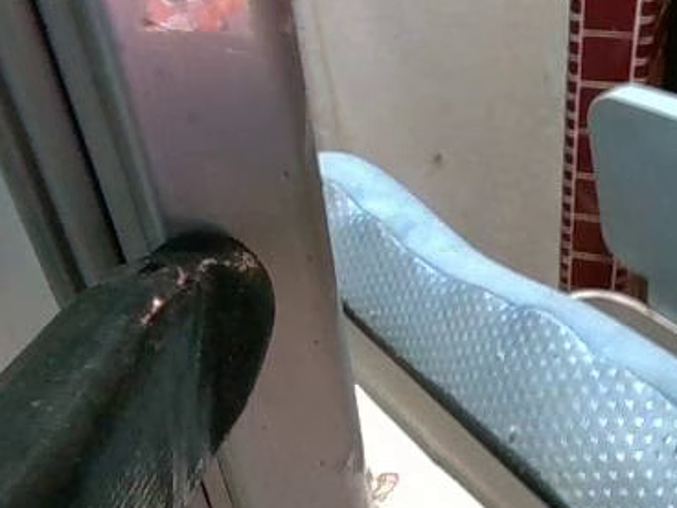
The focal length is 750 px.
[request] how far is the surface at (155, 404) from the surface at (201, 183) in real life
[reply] 3.4 centimeters
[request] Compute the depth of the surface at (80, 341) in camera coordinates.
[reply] 7.1 centimeters
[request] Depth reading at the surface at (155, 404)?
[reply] 7.2 centimeters
